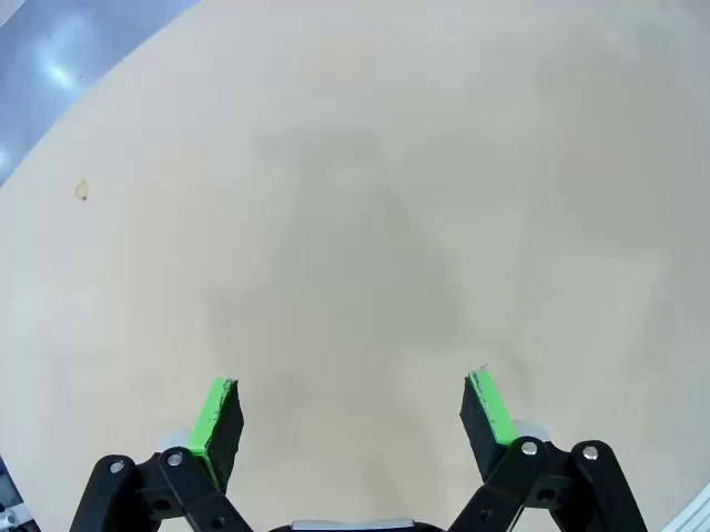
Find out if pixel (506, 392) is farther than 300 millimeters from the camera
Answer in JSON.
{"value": false}
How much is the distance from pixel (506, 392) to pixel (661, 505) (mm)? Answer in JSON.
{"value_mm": 176}
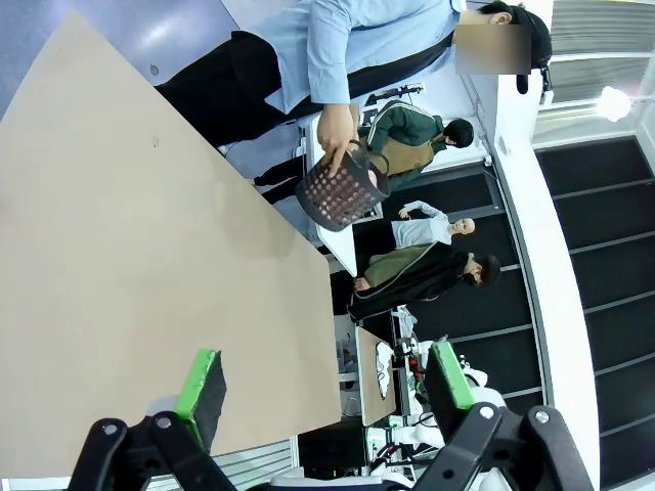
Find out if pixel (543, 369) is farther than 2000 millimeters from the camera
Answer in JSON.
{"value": true}
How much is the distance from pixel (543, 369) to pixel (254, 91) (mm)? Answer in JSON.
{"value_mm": 4807}
